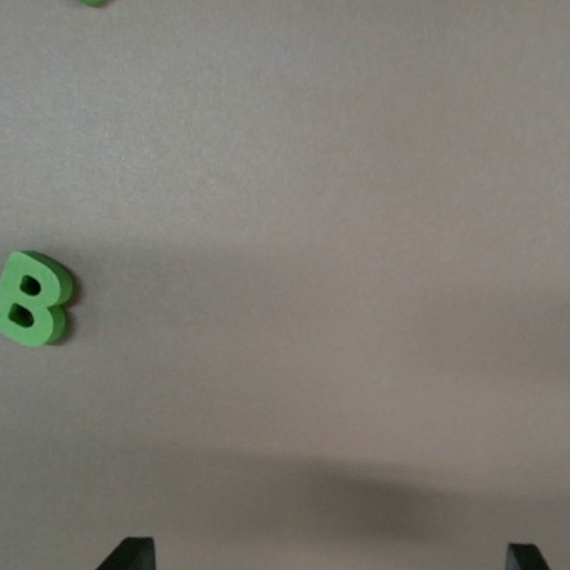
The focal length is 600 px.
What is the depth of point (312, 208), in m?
0.202
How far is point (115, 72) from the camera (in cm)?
19.9
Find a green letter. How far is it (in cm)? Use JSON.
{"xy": [34, 286], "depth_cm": 21.6}
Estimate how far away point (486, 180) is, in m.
0.194
